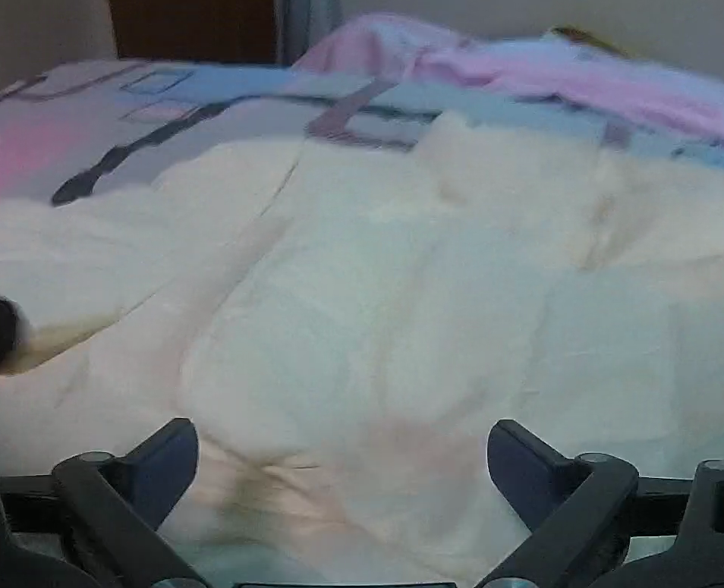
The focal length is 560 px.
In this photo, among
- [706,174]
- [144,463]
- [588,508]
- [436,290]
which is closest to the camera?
[588,508]

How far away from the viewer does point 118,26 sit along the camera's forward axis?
6.699 ft

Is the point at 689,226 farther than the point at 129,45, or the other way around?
the point at 129,45

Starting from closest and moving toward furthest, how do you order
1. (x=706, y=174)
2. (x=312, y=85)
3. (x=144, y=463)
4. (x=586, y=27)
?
1. (x=144, y=463)
2. (x=706, y=174)
3. (x=312, y=85)
4. (x=586, y=27)

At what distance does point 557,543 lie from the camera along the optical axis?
2.63 inches

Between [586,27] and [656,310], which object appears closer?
[656,310]

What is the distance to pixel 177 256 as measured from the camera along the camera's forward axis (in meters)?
0.235

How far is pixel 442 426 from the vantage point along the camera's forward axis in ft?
0.538

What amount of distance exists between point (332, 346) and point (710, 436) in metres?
0.128

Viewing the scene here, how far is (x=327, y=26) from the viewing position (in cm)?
169.8

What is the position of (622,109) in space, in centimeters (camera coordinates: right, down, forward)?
(25.9, -18.2, 49.6)

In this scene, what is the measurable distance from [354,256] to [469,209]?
0.215 ft

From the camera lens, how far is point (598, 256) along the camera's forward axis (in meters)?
0.225

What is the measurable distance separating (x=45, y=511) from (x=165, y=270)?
0.162 m

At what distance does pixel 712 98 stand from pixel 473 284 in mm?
546

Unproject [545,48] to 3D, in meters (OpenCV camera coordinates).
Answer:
(0.236, -0.314, 0.651)

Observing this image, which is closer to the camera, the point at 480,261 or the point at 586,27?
the point at 480,261

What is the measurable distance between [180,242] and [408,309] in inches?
4.29

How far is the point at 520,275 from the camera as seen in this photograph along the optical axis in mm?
218

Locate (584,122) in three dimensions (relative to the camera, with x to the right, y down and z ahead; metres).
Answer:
(0.179, -0.137, 0.415)

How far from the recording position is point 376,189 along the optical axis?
26.9 centimetres

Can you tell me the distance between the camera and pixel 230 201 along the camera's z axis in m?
0.263
